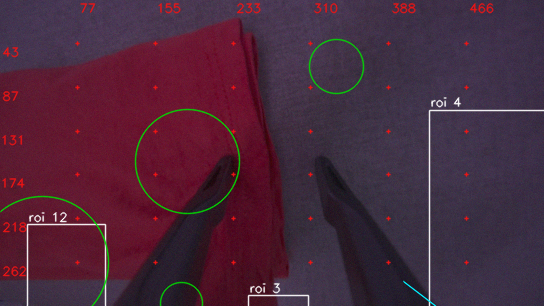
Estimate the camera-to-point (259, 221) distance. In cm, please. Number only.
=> 11.0
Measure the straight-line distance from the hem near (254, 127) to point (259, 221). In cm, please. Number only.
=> 5.0
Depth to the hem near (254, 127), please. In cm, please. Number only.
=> 9.7
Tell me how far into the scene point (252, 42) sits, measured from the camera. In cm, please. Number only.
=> 9.3
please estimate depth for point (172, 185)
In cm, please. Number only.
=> 11.3
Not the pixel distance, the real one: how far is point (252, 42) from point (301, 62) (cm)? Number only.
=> 2.4
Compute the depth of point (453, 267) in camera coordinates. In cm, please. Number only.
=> 10.8
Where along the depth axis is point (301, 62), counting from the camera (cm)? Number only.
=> 9.4
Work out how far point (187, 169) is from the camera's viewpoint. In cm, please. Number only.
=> 10.9
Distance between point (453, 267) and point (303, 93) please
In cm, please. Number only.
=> 12.4
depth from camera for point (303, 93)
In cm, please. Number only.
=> 9.6
